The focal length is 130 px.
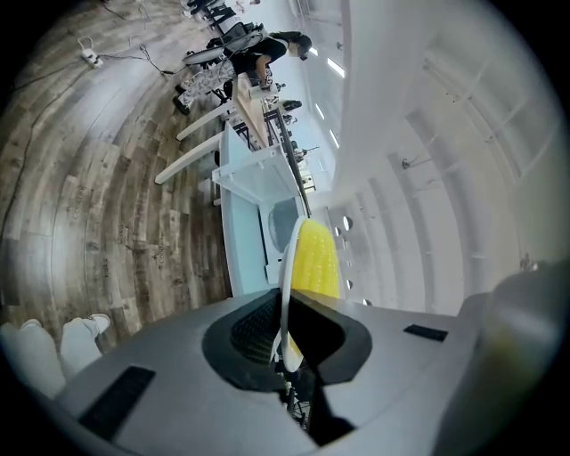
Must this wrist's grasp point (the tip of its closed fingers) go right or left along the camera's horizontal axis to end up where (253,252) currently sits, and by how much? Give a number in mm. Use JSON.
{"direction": "left", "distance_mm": 151}

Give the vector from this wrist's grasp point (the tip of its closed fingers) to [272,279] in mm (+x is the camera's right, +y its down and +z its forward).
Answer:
(-65, 212, 530)

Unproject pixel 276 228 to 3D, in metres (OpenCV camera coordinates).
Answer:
(-0.044, 0.014, 0.737)

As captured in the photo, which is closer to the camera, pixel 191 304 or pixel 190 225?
pixel 191 304

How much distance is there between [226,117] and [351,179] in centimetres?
438.1

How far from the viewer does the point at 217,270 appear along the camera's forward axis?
1.304 meters

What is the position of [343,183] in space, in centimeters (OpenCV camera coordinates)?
(224.4, -164.0, 477.7)

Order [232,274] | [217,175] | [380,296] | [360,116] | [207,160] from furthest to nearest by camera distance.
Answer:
[380,296] > [360,116] > [207,160] > [232,274] > [217,175]

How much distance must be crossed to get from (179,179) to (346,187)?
5.460m

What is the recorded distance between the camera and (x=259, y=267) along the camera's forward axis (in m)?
0.622

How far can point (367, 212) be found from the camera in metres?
5.384

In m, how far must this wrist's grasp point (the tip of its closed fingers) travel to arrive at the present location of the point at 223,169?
0.421

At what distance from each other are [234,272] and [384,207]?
536.8 centimetres

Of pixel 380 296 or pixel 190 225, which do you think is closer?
pixel 190 225

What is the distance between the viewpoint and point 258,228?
0.717 m

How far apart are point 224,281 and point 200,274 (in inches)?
13.44

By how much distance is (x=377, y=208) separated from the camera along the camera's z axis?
4.640m

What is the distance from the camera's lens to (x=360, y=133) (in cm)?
246.9

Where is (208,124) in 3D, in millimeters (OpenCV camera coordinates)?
(-1104, -1487, 1536)

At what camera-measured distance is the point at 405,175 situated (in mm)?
2782

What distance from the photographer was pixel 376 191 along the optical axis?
14.585 ft

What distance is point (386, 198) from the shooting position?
391.1 cm

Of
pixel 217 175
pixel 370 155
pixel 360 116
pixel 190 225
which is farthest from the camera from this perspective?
pixel 370 155

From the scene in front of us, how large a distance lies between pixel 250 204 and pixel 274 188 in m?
0.182

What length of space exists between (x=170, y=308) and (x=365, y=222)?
6792mm

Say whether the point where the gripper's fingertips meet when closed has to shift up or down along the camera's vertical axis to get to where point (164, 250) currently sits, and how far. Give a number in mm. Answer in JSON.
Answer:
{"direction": "down", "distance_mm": 132}
